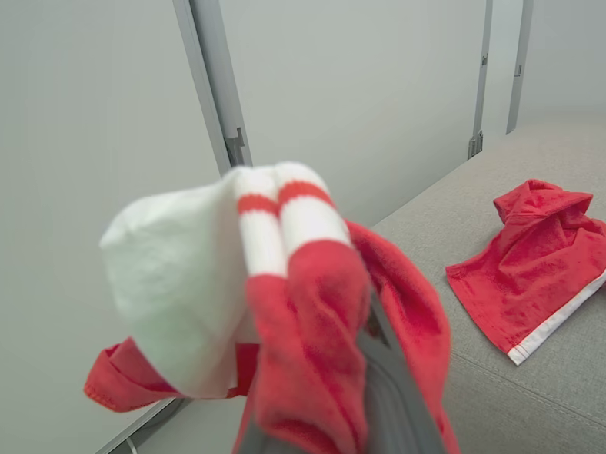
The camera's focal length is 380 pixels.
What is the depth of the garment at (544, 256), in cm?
44.1
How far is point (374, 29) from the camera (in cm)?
87.3
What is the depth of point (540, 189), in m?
0.452
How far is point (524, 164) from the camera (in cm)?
75.0
